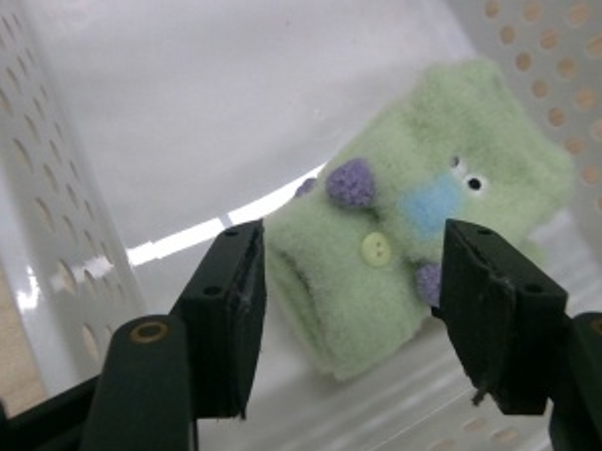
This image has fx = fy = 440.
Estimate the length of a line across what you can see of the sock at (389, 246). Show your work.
Physical size ≈ 11.8 cm
Opposite edges: (290, 328), (537, 126)
Size in the image = sqrt((537 - 290)^2 + (328 - 126)^2) = 319 px
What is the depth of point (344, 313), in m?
0.139
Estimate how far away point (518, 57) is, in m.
0.207
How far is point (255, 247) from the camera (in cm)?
9.1
